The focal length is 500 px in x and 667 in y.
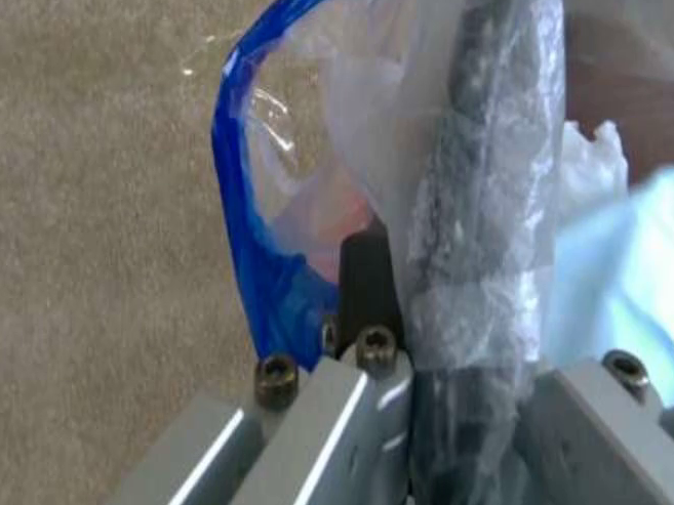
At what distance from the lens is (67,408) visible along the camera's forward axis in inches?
15.29

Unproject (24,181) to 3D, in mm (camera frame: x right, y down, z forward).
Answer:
(-240, -41, 395)

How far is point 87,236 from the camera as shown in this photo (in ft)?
1.319

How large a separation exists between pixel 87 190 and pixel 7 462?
0.158 meters

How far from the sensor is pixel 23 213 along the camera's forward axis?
39.3cm

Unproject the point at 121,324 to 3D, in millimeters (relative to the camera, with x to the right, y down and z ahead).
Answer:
(-167, 42, 402)

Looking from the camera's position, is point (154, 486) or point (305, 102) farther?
point (305, 102)

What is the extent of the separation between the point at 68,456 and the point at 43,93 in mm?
210

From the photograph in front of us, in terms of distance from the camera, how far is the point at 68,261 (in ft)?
1.304

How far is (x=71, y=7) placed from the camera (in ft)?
1.334

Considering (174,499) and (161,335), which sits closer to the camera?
(174,499)

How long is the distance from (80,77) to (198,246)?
13.7cm

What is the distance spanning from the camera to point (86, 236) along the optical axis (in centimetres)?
40.2

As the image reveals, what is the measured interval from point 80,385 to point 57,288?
5.8 cm

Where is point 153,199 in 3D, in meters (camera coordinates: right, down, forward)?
(-0.148, -0.033, 0.413)

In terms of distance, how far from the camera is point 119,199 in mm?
408

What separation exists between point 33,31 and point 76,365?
0.201 m

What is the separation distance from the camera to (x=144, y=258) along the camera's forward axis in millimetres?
410

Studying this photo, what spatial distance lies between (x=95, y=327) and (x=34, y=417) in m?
0.062

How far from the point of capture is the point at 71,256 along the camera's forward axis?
398 millimetres
